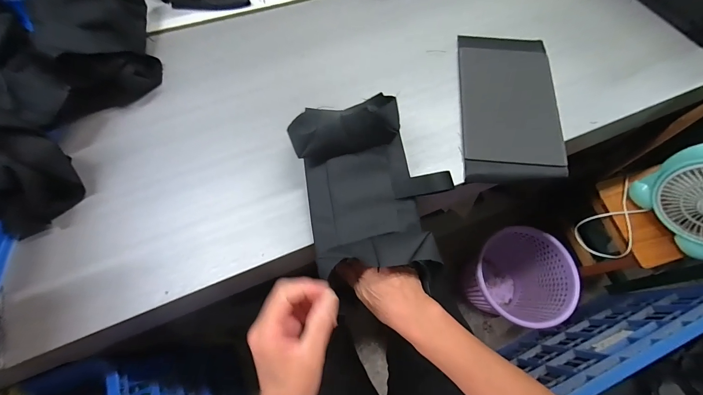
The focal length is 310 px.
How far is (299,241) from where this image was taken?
16.72 inches

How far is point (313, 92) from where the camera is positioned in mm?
522

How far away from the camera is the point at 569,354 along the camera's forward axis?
77.6 centimetres

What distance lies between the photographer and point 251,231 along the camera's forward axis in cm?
43.6

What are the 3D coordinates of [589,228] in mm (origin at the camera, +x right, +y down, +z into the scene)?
(825, 107, 1075)

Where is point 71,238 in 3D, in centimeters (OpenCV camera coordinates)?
(-38.7, 5.7, 42.9)

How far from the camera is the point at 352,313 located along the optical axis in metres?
0.55

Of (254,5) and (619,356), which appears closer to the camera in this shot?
(254,5)

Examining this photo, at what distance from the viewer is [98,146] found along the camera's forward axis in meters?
0.47

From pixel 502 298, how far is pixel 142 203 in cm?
109.7

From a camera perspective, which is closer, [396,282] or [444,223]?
[396,282]

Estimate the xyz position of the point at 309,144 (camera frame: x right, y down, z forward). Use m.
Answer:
(-0.054, -0.068, 0.401)

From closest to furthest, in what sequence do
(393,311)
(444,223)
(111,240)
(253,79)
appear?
(393,311) < (111,240) < (253,79) < (444,223)

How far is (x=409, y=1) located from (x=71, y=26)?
0.55 metres

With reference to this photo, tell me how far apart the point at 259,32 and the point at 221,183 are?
0.29m

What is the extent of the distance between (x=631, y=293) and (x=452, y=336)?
1046mm

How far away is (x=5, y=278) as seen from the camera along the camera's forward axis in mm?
405

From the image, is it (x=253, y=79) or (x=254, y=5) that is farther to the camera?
(x=254, y=5)

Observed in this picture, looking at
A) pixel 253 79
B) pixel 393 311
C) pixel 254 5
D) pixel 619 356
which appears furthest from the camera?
pixel 619 356

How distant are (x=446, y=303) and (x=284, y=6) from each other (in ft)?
3.35

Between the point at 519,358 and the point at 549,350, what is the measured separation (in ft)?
0.27

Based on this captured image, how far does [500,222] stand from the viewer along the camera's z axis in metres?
1.10

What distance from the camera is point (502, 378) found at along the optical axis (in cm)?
32.2
